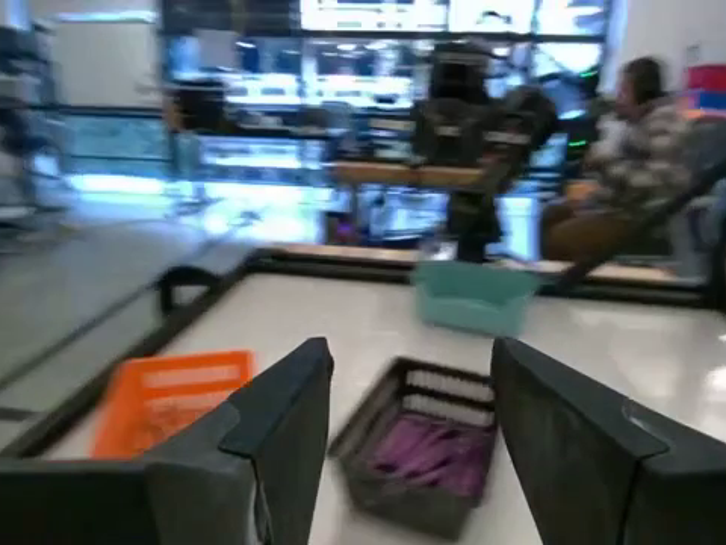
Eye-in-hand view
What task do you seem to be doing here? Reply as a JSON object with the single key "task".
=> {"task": "sorting items into baskets"}
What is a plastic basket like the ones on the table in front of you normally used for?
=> Holding and sorting small items
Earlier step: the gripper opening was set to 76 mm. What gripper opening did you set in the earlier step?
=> I set the gripper opening to 76 mm.
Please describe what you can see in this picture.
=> A blurry view past two dark gripper fingers shows a pale table with orange, black and teal baskets, the black one holding purple items, with a person and large windows in the background.
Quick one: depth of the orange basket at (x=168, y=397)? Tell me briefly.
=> The camera is 45.9 cm from the orange basket at (x=168, y=397).
